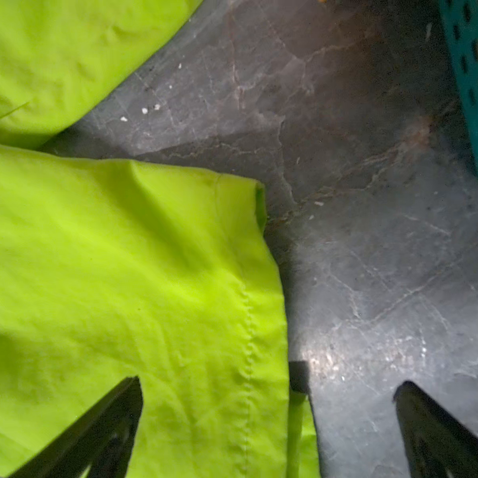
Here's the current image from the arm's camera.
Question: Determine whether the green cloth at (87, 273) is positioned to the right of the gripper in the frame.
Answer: no

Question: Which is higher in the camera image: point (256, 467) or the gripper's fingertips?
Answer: the gripper's fingertips

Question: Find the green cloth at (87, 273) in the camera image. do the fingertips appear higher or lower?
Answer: lower

